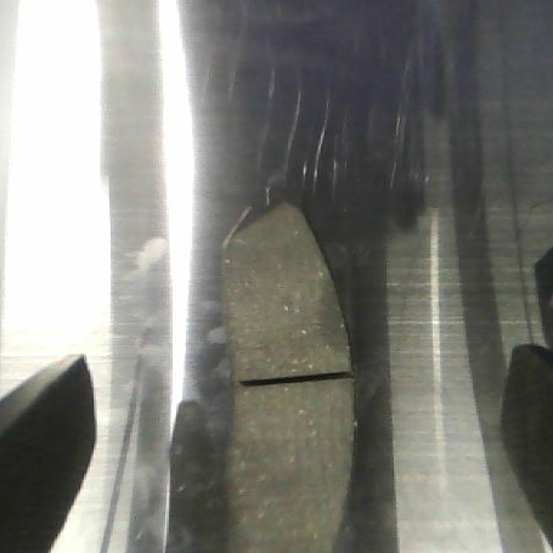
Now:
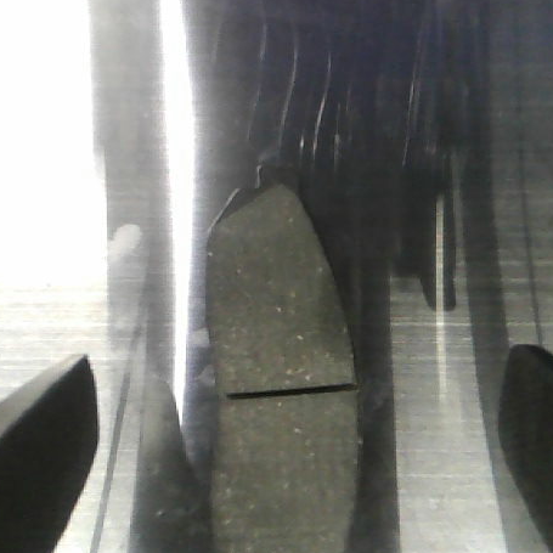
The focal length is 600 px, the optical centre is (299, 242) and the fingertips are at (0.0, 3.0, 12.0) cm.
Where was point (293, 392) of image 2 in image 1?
[298, 379]
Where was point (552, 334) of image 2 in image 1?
[521, 331]
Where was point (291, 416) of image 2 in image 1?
[296, 399]
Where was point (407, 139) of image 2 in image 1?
[395, 164]
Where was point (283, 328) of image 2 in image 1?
[290, 324]
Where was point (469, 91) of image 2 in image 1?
[446, 125]
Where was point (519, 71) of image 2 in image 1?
[488, 108]
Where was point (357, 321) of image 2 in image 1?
[352, 319]
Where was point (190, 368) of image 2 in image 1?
[208, 361]
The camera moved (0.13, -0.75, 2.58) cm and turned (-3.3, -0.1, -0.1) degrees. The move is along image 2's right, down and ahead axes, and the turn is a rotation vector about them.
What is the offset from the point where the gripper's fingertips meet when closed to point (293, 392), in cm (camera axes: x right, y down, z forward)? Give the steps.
Match in image 1: (298, 379)
Lens distortion: small
Corrected for the turn = (298, 379) rotated by (3.3, 0.1, 0.1) degrees = (299, 343)
Disparity in y = 343 - 392 = -49 px
Pixels from centre = 343 - 242 = 101 px
Depth = (focal length * move down - pixels from centre * move ahead) / disparity = (600 * (-0.75) - 101 * 2.58) / (-49) = (-450 - 260.58) / (-49) = -710.58 / (-49) = 14.5 cm
Right of the camera = (x - centre x) * depth / focal length = (293 - 299) * 14.5 / 600 = -0.1 cm
Down from the camera = (y - centre y) * depth / focal length = (392 - 242) * 14.5 / 600 = 3.6 cm
Offset = (right, down, depth) - fingertips = (-0.1, 3.6, 14.5) - (0.0, 3.0, 12.0) = (-0.1, 0.6, 2.5) cm
Between the fingers? no
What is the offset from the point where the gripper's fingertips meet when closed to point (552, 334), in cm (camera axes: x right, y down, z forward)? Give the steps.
Match in image 1: (521, 331)
Lens distortion: small
Corrected for the turn = (521, 331) rotated by (3.3, 0.1, 0.1) degrees = (521, 296)
Disparity in y = 296 - 334 = -38 px
Pixels from centre = 296 - 242 = 54 px
Depth = (focal length * move down - pixels from centre * move ahead) / disparity = (600 * (-0.75) - 54 * 2.58) / (-38) = (-450 - 139.32) / (-38) = -589.32 / (-38) = 15.5 cm
Right of the camera = (x - centre x) * depth / focal length = (552 - 299) * 15.5 / 600 = 6.5 cm
Down from the camera = (y - centre y) * depth / focal length = (334 - 242) * 15.5 / 600 = 2.4 cm
Offset = (right, down, depth) - fingertips = (6.5, 2.4, 15.5) - (0.0, 3.0, 12.0) = (6.5, -0.6, 3.5) cm
Between the fingers? no
